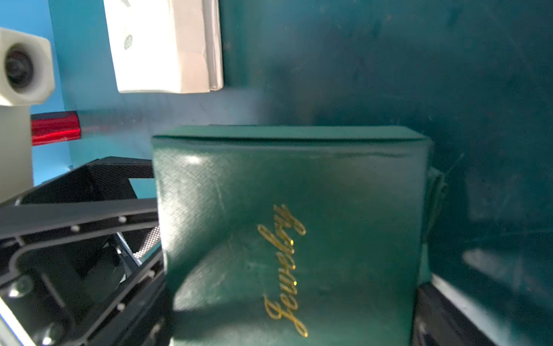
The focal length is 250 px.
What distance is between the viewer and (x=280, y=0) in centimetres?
12.1

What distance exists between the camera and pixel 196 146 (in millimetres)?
73

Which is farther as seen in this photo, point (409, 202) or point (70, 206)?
point (70, 206)

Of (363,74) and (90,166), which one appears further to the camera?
(90,166)

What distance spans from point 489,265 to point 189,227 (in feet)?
0.340

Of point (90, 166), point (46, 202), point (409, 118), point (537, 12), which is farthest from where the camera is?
point (90, 166)

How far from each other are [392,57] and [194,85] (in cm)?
10.5

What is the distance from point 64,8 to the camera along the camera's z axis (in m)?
0.366

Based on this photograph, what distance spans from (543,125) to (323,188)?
0.227 ft

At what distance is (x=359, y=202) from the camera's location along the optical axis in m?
0.071

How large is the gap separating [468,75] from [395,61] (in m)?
0.025

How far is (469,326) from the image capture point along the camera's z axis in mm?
71

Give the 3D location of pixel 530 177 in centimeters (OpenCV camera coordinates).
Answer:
(8.0, 0.1, 7.8)

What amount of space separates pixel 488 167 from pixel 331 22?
8.0cm

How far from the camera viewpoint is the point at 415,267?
7.5 centimetres

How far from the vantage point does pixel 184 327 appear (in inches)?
3.52

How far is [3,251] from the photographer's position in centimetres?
9.6

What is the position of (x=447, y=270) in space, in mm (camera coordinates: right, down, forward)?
(67, 35, 101)

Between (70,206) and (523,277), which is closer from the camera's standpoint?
(523,277)

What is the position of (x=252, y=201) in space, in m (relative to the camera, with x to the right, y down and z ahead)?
(-0.007, 0.007, 0.075)

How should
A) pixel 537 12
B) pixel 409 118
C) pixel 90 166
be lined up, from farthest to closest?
pixel 90 166
pixel 409 118
pixel 537 12

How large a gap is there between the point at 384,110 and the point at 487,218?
1.98 inches

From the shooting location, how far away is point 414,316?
0.270 feet
